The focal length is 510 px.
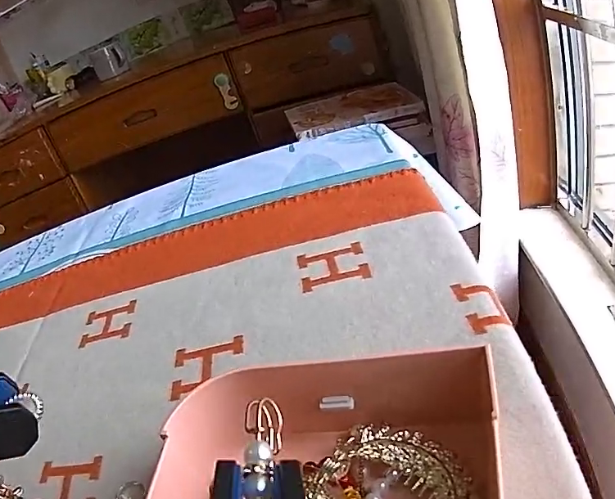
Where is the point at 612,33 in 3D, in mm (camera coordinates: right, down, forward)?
(419, -316, 552)

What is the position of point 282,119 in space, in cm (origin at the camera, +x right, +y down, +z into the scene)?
(-5.2, -30.7, 115.5)

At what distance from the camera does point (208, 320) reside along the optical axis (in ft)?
1.07

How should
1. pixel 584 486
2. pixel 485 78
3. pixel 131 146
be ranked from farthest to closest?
pixel 131 146
pixel 485 78
pixel 584 486

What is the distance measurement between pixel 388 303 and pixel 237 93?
0.94 metres

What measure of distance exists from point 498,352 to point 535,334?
2.464 feet

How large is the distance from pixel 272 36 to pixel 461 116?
540 millimetres

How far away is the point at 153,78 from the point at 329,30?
1.356 ft

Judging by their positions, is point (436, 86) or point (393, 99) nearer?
point (436, 86)

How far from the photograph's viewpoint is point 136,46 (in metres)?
1.53

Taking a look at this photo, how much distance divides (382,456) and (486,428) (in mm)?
44

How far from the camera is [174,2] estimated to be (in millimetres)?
1469

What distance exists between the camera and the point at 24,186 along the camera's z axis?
1204mm

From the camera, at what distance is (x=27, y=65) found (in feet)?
4.91

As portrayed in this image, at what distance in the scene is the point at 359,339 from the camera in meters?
0.28

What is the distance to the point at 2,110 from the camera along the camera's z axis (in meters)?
1.41

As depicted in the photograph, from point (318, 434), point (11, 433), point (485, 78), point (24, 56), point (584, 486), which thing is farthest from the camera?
point (24, 56)

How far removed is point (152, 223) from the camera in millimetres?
491

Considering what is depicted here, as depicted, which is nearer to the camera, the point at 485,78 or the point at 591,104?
the point at 485,78

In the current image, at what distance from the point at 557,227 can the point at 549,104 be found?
0.24 meters

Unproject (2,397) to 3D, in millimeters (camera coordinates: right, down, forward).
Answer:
(-111, 50, 151)

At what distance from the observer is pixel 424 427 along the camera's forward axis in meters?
0.20

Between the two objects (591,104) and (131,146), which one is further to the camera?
(131,146)
